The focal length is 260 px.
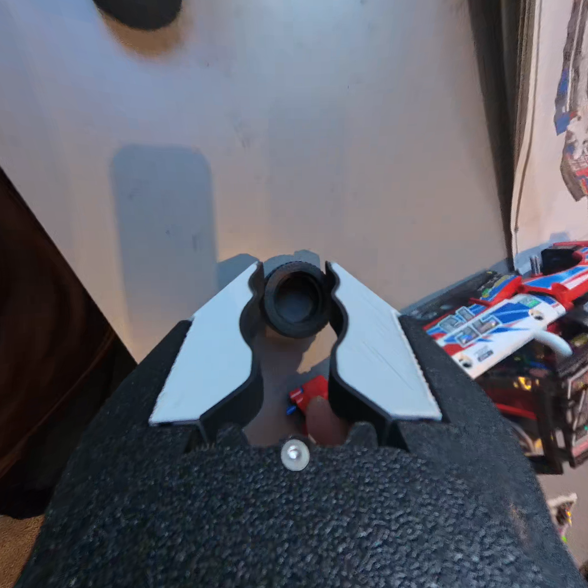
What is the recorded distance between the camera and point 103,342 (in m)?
0.209

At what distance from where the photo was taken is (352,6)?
149mm

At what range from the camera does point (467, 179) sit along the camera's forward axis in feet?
0.621

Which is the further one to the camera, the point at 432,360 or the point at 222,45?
the point at 222,45

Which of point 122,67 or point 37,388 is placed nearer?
point 122,67

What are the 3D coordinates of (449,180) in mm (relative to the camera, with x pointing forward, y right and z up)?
(185, 114, 83)

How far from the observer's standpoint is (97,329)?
20.2 centimetres

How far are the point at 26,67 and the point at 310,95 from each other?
0.136 metres

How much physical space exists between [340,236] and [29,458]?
276 millimetres

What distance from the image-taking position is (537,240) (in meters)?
0.214

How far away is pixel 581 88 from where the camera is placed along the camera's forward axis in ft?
0.643

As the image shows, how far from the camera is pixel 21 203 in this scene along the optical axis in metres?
0.158

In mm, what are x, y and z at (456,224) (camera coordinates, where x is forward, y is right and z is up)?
(193, 124, 53)

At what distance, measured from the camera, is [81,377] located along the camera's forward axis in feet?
0.658

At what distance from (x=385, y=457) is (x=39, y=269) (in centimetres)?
20.6

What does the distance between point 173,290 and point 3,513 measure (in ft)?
0.770

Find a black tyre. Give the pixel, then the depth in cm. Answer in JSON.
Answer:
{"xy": [292, 308], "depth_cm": 16.2}

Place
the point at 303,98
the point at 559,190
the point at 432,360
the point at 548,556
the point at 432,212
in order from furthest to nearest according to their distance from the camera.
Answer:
the point at 559,190, the point at 432,212, the point at 303,98, the point at 432,360, the point at 548,556
